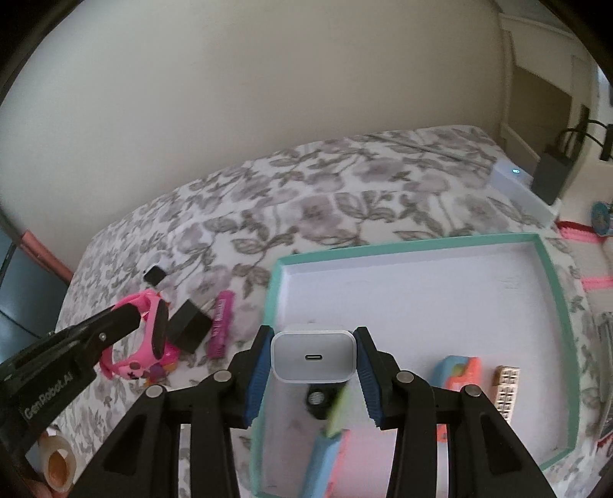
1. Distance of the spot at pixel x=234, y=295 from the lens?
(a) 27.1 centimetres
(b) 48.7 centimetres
a
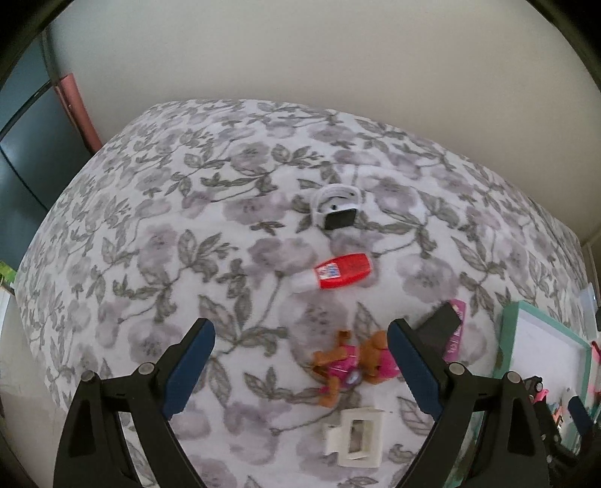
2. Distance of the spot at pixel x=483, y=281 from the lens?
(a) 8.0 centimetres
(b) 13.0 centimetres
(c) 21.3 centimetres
c
